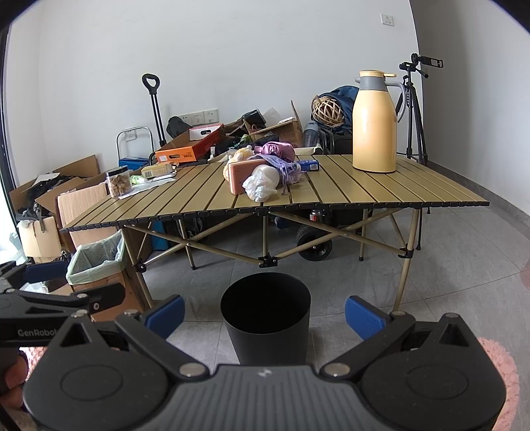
Q: Approaching the plastic wrapper at <258, 186> to sweep it apart from the jar at <118, 180>: come at it from the left or right, in camera terms?
A: left
Q: Which of the jar at <118, 180> or the plastic wrapper at <258, 186> could be slid right, as the camera sees it, without getting any closer to the other?
A: the plastic wrapper
